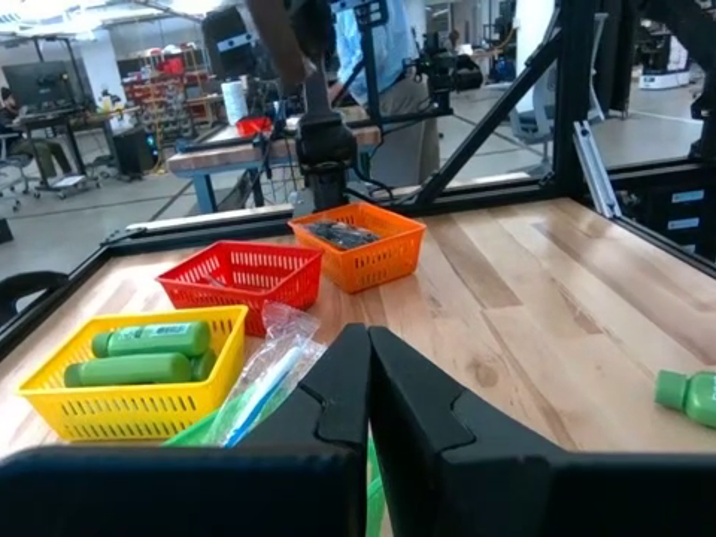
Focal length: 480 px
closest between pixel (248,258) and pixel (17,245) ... pixel (248,258)
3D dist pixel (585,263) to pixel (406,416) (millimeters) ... 529
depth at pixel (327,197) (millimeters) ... 727
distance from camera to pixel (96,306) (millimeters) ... 579
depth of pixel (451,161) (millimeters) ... 727
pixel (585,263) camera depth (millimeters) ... 542
